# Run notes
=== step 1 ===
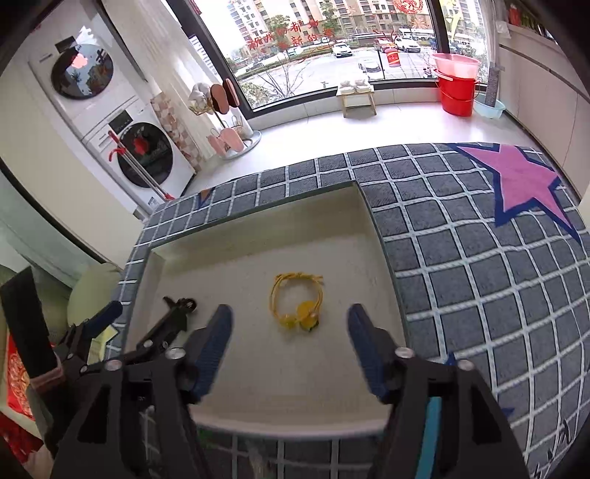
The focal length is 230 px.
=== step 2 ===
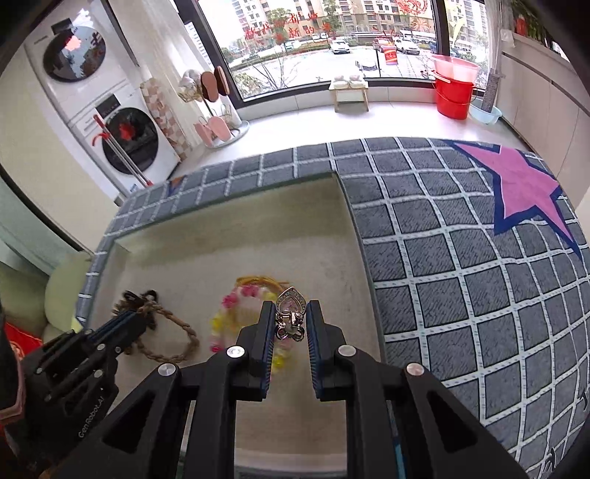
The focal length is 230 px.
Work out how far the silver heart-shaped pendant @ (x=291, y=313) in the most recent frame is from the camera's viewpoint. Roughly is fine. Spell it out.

thirteen centimetres

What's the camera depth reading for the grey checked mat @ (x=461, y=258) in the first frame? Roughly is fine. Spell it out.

sixteen centimetres

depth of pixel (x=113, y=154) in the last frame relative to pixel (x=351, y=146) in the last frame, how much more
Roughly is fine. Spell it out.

seventy-three centimetres

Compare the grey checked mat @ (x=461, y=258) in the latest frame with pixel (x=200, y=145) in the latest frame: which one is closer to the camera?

the grey checked mat @ (x=461, y=258) in the latest frame

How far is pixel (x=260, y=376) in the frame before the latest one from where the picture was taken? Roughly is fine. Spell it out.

seventeen centimetres

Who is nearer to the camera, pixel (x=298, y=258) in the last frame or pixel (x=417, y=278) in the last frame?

pixel (x=417, y=278) in the last frame

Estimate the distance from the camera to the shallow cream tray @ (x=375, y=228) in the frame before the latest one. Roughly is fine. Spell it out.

seventeen centimetres

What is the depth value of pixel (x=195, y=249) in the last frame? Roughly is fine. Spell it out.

twenty-two centimetres

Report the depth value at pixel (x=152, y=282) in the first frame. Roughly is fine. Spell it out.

twenty-seven centimetres

